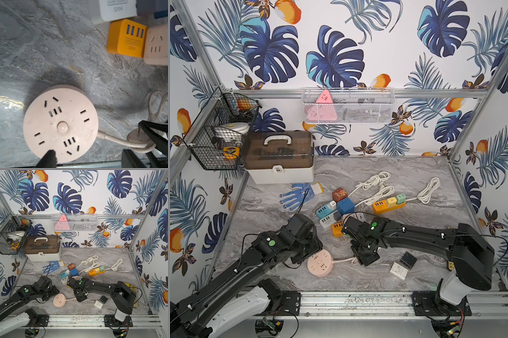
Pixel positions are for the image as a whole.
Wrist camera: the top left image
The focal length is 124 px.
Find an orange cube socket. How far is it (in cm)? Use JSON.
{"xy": [126, 36], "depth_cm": 19.1}
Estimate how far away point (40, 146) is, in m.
0.163
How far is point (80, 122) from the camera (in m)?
0.173
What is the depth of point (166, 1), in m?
0.167
